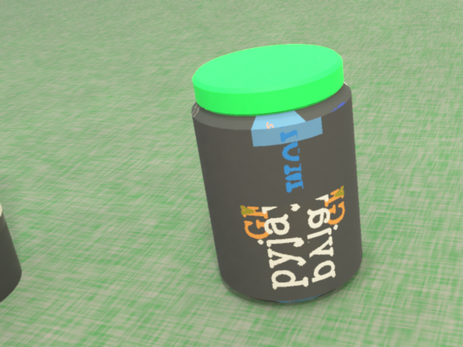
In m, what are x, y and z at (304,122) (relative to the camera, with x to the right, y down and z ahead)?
(0.036, -0.025, 0.331)

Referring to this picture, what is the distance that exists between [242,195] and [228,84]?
5.9 centimetres

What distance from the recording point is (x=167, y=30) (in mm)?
1100

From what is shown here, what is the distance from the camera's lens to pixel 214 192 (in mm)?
367

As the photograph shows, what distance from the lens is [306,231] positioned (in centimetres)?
35.6

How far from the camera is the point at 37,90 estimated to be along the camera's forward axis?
2.882ft

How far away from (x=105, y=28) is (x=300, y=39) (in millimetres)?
425

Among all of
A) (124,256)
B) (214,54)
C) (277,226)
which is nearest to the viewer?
(277,226)

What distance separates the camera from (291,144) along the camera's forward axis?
33.4cm

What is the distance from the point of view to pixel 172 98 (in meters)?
0.761

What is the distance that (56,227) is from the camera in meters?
0.509

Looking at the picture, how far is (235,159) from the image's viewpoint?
0.343 metres

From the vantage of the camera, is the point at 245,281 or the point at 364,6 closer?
the point at 245,281

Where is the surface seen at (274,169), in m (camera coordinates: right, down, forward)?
(0.022, -0.002, 0.339)

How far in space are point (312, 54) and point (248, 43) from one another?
0.593 metres

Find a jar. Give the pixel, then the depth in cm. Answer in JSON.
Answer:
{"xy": [279, 170], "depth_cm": 33.9}

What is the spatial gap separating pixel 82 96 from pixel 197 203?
1.206 feet

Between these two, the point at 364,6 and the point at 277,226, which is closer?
the point at 277,226
